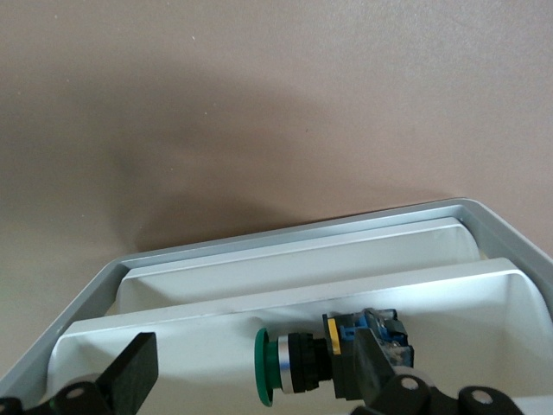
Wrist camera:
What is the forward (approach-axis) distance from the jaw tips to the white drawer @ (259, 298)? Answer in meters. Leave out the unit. 0.022
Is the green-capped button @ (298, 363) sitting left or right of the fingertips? right
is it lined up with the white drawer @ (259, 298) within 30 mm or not Yes.
